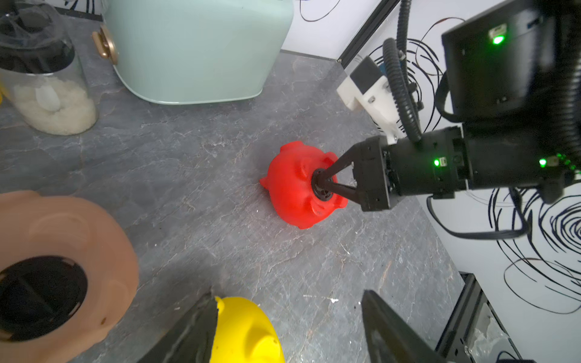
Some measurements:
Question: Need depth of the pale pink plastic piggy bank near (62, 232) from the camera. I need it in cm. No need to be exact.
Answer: roughly 13 cm

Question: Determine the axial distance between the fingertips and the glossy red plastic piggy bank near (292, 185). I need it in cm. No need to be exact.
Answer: roughly 18 cm

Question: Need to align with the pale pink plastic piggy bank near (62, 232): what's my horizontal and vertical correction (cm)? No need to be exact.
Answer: left by 15 cm, then up by 0 cm

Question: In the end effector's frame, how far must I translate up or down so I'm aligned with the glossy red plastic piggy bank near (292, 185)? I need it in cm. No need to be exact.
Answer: down by 4 cm

